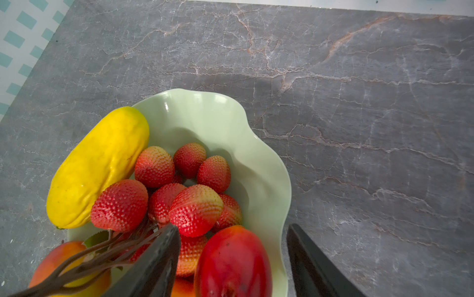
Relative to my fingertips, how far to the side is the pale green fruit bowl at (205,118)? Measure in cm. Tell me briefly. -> Something like 3.3 cm left.
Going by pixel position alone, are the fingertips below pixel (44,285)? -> No.
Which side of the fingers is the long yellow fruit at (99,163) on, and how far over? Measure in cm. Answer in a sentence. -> It's 12.4 cm left.
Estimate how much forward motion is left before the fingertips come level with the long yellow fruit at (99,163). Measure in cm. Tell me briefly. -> About 6.5 cm along the axis.
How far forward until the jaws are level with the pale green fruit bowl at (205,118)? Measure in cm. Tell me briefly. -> Around 11.4 cm forward.
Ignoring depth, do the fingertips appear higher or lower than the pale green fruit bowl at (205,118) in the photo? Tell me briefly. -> The fingertips are lower in the photo.
